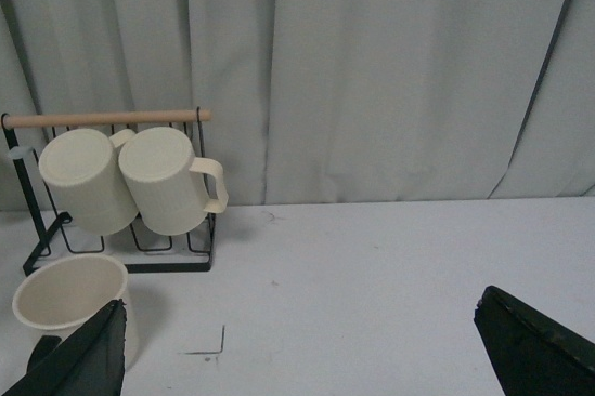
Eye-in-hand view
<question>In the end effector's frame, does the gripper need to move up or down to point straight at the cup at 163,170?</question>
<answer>down</answer>
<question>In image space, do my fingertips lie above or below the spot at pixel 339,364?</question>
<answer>above</answer>
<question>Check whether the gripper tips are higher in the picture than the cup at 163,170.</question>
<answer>no</answer>
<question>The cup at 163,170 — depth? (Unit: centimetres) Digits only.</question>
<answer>41.6</answer>
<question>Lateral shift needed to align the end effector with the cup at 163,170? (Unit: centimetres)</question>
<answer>left 9.1</answer>
